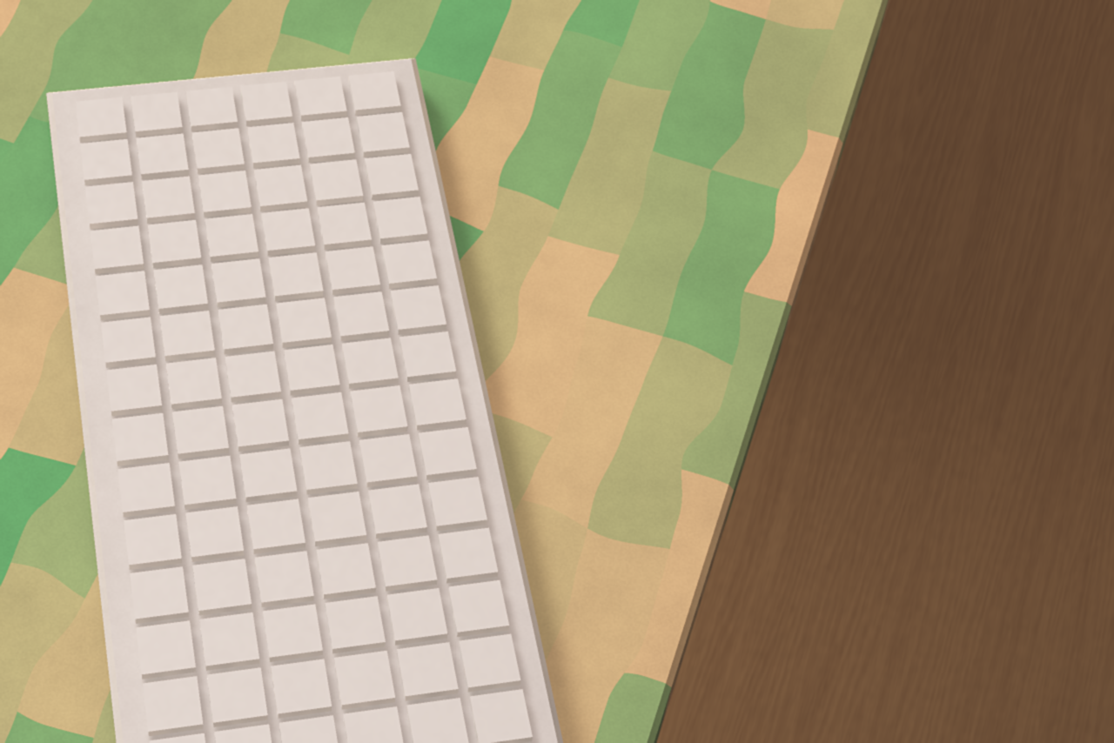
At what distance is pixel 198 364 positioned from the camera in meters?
0.82

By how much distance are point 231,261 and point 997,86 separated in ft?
3.81

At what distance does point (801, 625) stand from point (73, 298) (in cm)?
87.5

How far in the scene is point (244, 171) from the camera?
34.08 inches

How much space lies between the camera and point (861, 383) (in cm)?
174.2

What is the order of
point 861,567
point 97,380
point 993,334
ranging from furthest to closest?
point 993,334, point 861,567, point 97,380

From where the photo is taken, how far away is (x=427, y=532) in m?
0.79

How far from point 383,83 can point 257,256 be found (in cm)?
8.6

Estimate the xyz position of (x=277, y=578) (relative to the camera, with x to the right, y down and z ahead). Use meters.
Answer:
(-0.085, 0.063, 0.776)

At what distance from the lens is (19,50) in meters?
0.91

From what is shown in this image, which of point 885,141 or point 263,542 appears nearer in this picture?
point 263,542

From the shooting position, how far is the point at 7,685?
2.518 feet

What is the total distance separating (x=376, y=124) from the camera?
2.894 feet

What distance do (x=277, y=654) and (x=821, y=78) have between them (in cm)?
31.5

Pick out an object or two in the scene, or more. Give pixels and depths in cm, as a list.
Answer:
- keyboard (288, 418): 81.3 cm

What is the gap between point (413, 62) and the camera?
905 millimetres

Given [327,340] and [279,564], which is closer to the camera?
[279,564]

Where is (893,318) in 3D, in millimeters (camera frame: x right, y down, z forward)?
(235, -37, 1776)
